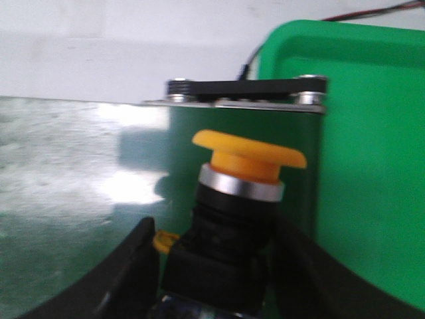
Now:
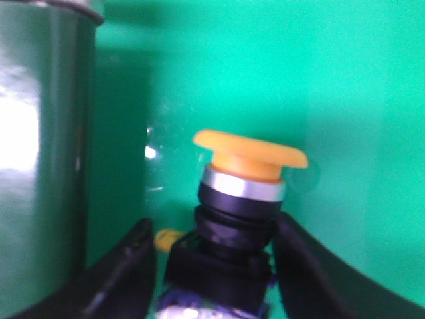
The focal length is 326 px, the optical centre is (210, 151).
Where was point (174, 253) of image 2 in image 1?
on the gripper
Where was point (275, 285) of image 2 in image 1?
on the gripper
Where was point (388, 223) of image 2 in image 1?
out of view
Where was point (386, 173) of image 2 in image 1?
out of view
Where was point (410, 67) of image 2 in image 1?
out of view
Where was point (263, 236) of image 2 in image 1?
on the gripper
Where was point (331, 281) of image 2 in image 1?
on the gripper
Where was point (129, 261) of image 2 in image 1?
on the gripper
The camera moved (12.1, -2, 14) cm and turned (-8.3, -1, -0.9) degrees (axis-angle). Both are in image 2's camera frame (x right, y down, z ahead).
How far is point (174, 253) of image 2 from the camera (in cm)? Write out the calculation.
In image 1: it moves with the camera, so can't triangulate
Estimated depth ~ 10.2 cm
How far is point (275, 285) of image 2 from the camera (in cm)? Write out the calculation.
In image 1: it moves with the camera, so can't triangulate
Estimated depth ~ 9.0 cm
